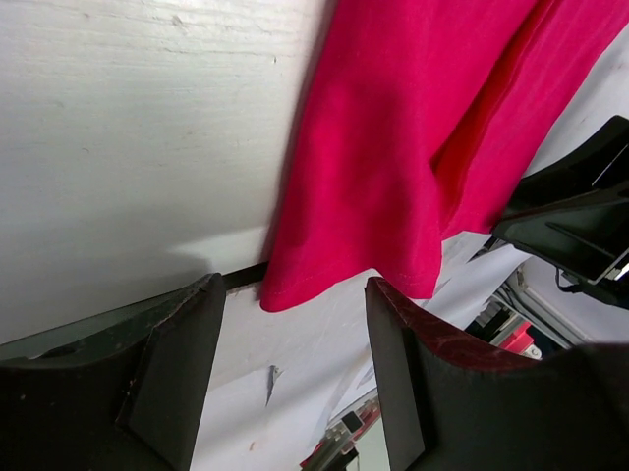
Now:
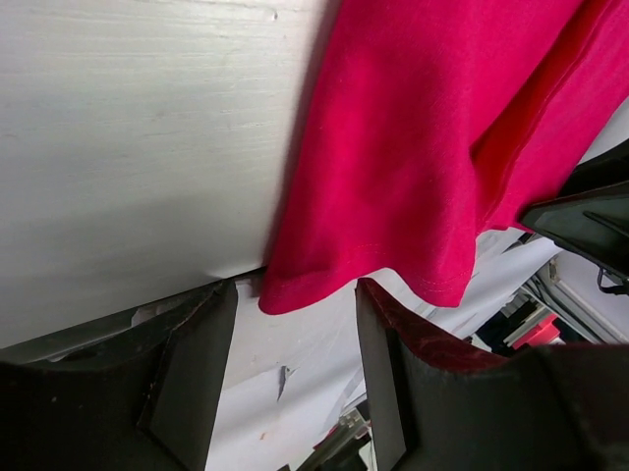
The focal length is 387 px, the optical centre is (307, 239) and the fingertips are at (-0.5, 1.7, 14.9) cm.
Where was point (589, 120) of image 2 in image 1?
[528, 136]
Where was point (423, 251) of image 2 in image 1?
[397, 246]
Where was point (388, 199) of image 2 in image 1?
[363, 202]
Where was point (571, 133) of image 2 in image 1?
[515, 148]
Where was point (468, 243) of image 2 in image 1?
[434, 241]
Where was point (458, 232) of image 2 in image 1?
[425, 230]
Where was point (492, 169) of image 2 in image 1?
[450, 178]
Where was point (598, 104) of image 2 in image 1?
[534, 122]
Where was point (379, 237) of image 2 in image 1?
[360, 236]
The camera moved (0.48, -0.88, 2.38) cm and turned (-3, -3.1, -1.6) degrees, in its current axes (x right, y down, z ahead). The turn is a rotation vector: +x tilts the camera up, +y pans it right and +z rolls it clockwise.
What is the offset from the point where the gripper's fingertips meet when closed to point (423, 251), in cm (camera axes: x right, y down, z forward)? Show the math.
In image 1: (397, 246)
Lens distortion: small
Corrected for the turn = (397, 246) rotated by (3, 3.1, 1.6) degrees = (419, 229)
Shift in y = 229 − 251 = -22 px
Pixels from centre = 229 − 239 = -10 px
Depth = (focal length × move down − pixels from centre × move ahead) ÷ shift = (387 × (-0.88) − (-10) × 2.38) ÷ (-22) = (-340.56 − (-23.8)) ÷ (-22) = -316.76 ÷ (-22) = 14.4 cm
Right of the camera = (x − centre x) × depth ÷ focal length = (423 − 307) × 14.4 ÷ 387 = 4.3 cm
Down from the camera = (y − centre y) × depth ÷ focal length = (251 − 239) × 14.4 ÷ 387 = 0.4 cm
From the fingertips = (right, down, depth) − fingertips = (4.3, 0.4, 14.4) − (-0.5, 1.7, 14.9) = (4.8, -1.3, -0.5) cm
Between the fingers? maybe
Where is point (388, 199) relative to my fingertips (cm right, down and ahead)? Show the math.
In image 1: (363, 202)
Lens distortion: small
Corrected for the turn = (363, 202) rotated by (3, 3.1, 1.6) degrees = (386, 183)
Shift in y = 183 − 199 = -16 px
Pixels from centre = 183 − 239 = -56 px
Depth = (focal length × move down − pixels from centre × move ahead) ÷ shift = (387 × (-0.88) − (-56) × 2.38) ÷ (-16) = (-340.56 − (-133.28)) ÷ (-16) = -207.28 ÷ (-16) = 13.0 cm
Right of the camera = (x − centre x) × depth ÷ focal length = (388 − 307) × 13.0 ÷ 387 = 2.7 cm
Down from the camera = (y − centre y) × depth ÷ focal length = (199 − 239) × 13.0 ÷ 387 = -1.3 cm
From the fingertips = (right, down, depth) − fingertips = (2.7, -1.3, 13.0) − (-0.5, 1.7, 14.9) = (3.2, -3.0, -1.9) cm
Between the fingers? no
